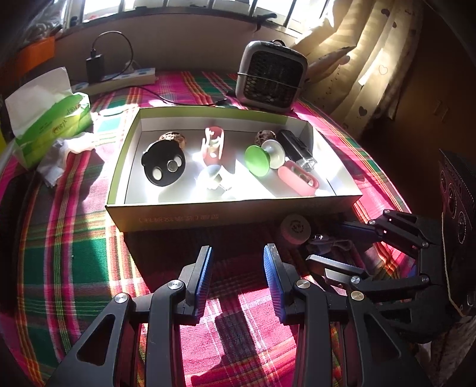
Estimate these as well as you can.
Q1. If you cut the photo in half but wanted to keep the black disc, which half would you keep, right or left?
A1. left

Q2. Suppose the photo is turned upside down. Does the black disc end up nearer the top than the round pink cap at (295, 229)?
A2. no

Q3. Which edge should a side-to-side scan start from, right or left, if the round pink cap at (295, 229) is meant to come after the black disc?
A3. left

